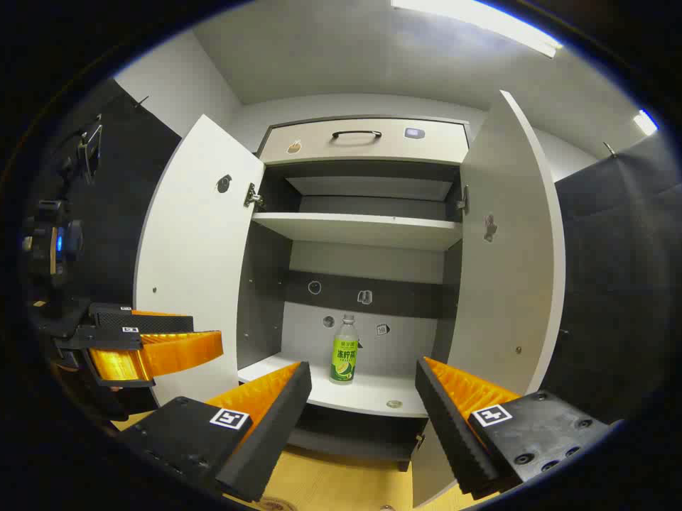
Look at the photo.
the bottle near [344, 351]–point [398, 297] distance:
9 inches.
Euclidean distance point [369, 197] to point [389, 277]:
12 inches.
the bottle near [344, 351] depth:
20 inches.
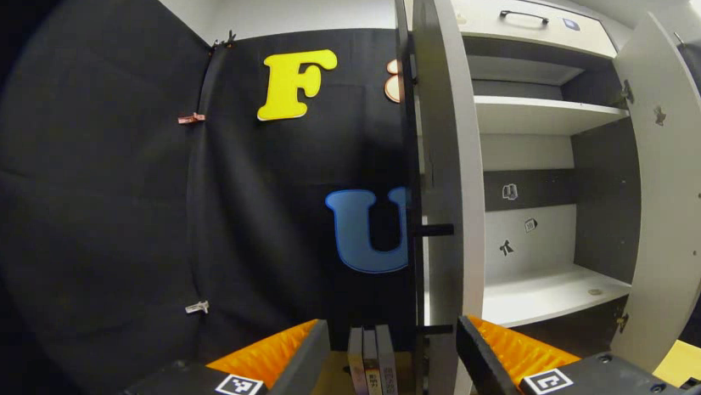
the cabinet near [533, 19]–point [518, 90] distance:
11 inches.
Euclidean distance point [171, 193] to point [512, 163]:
42 inches.
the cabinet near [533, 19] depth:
14 inches.
